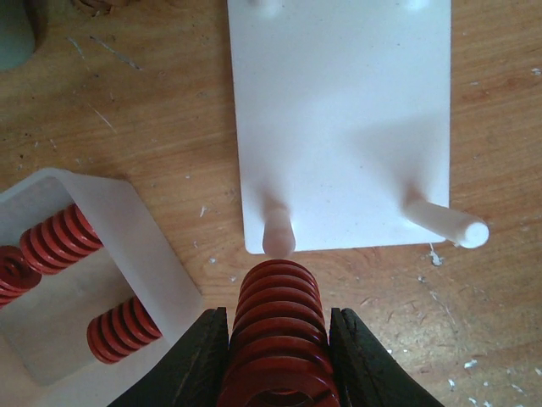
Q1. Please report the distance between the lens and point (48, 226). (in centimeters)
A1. 17.7 cm

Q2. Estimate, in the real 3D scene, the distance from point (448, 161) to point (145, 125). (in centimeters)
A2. 17.9 cm

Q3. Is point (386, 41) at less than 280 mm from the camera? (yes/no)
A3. yes

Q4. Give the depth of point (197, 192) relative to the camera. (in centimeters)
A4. 20.4 cm

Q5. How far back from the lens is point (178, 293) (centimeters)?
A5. 17.5 cm

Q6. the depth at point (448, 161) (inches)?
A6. 7.4 in

